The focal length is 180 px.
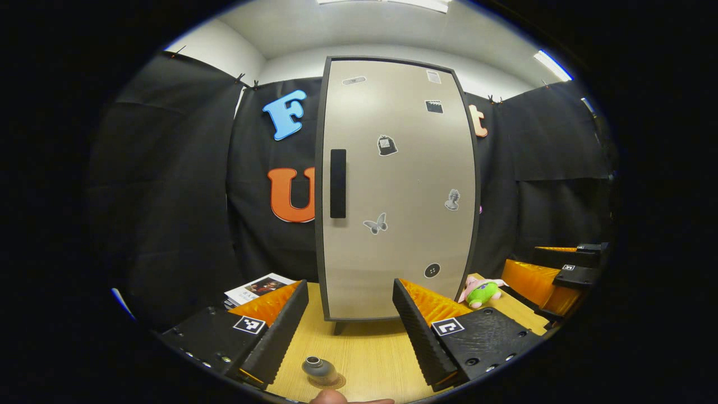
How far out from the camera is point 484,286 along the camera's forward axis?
1.528 feet

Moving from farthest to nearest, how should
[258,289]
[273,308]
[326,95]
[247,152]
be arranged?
1. [247,152]
2. [258,289]
3. [326,95]
4. [273,308]

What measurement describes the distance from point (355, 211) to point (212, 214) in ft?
2.48

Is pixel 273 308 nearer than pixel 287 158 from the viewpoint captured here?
Yes

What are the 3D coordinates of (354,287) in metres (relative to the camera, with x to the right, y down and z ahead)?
(-0.005, 0.214, 0.369)

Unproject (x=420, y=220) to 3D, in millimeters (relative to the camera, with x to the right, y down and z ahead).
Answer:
(136, 39, 364)

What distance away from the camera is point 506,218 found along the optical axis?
2.778ft

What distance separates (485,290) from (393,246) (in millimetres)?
474

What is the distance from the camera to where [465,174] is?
36.3 cm

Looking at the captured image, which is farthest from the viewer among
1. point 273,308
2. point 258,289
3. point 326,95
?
point 258,289

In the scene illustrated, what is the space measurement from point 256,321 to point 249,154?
955 millimetres

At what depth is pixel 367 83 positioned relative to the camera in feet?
1.12

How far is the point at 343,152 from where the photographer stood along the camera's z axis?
0.34 metres

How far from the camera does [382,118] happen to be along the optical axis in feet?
1.14

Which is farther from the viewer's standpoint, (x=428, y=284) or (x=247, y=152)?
(x=247, y=152)

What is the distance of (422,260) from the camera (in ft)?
1.22

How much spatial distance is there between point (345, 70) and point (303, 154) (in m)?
0.55

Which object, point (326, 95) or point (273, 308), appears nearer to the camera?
point (273, 308)

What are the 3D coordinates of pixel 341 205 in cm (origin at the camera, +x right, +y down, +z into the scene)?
(-2.9, 0.3, 34.8)

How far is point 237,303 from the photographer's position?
38.5cm

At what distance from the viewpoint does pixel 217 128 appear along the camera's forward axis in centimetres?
63.0

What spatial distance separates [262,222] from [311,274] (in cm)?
37.8

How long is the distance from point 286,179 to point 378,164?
1.945ft
